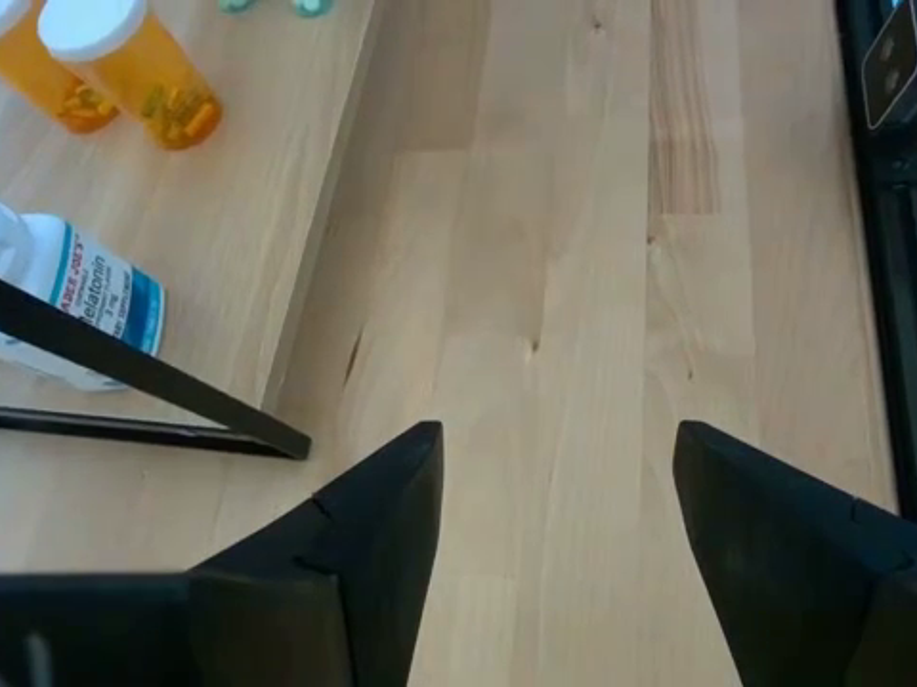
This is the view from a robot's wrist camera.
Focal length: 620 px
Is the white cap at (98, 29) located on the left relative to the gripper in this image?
Yes.
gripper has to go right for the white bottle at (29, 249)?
No.
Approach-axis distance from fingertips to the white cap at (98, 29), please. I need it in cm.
Approximately 18.3 centimeters.
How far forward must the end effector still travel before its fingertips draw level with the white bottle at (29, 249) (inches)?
Approximately 4.3 inches.
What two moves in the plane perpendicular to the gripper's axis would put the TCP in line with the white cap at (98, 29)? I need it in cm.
Left: 17.6 centimeters, then up: 9.3 centimeters.
